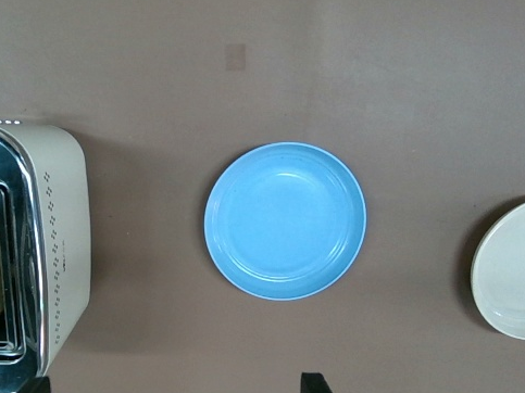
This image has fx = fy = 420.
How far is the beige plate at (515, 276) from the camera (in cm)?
56.9
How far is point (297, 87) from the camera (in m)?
0.50
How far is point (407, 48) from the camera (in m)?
0.49
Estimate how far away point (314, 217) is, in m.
0.53
